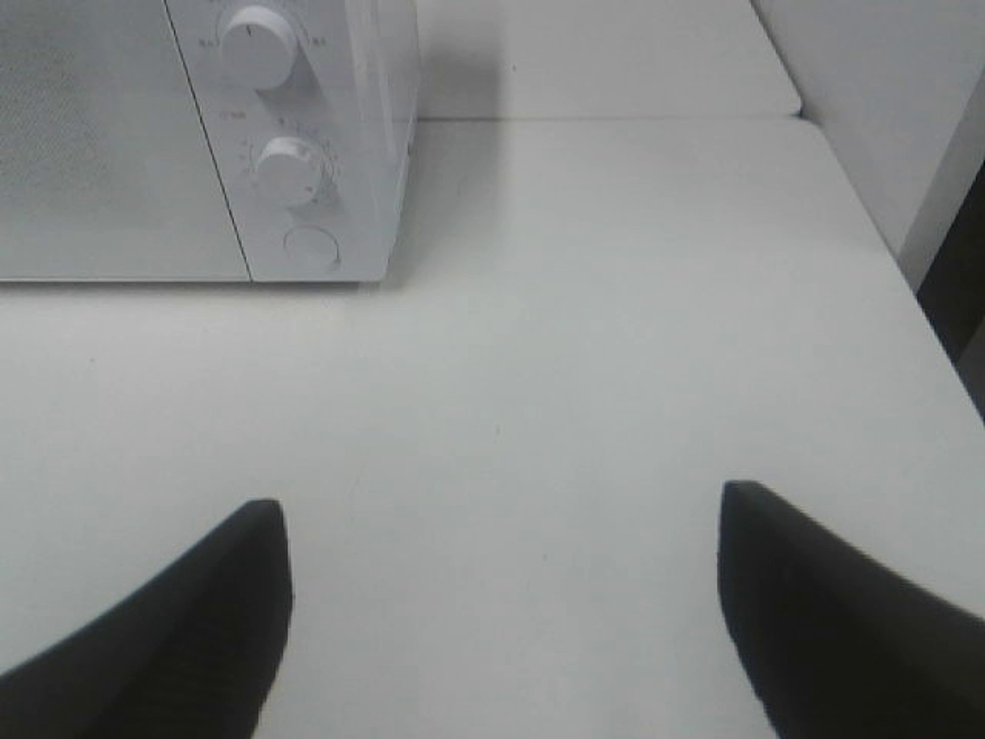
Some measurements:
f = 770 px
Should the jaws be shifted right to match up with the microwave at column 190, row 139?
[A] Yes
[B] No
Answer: [B] No
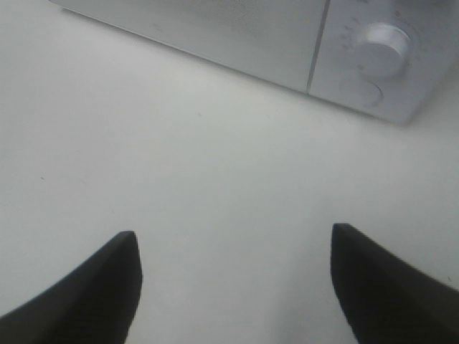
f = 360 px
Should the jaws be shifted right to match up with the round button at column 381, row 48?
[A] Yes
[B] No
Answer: [A] Yes
